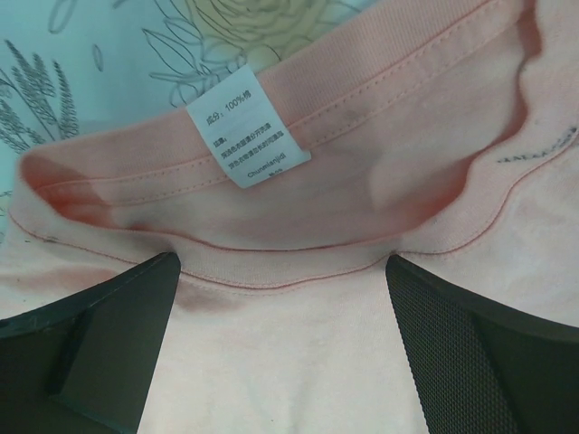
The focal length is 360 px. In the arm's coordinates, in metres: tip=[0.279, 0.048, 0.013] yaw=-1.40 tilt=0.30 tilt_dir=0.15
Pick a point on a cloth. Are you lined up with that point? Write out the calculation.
Cloth: pixel (432, 110)
Going straight down, the gripper lands at: (279, 263)
Gap right in the picture: about 0.050 m
Gap up in the picture: about 0.064 m
Picture right, in the arm's axes = (cos(yaw), sin(yaw)) = (cos(-1.40), sin(-1.40)) = (0.170, -0.985)
Picture up, in the arm's axes = (-sin(yaw), cos(yaw)) = (0.985, 0.170)
Move = gap right * picture right + gap up * picture up = 0.050 * (0.170, -0.985) + 0.064 * (0.985, 0.170) = (0.072, -0.038) m
New position = tip + move = (0.279, 0.048) + (0.072, -0.038) = (0.351, 0.010) m
Length of the move = sqrt(0.072^2 + (-0.038)^2) = 0.081 m
Lined up (within 0.02 m)? 0.081 >= 0.02, so no
